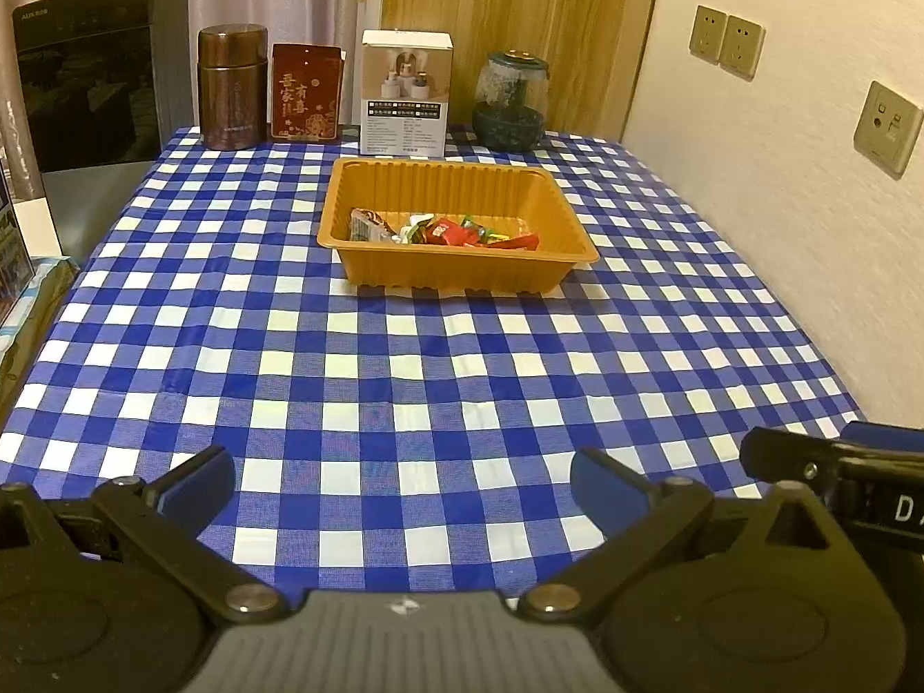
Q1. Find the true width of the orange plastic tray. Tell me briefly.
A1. My estimate is 27.3 centimetres.

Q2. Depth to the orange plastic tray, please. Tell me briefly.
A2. The depth is 64.2 centimetres.

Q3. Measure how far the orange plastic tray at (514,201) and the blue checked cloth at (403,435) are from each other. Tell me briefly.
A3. About 38.3 centimetres.

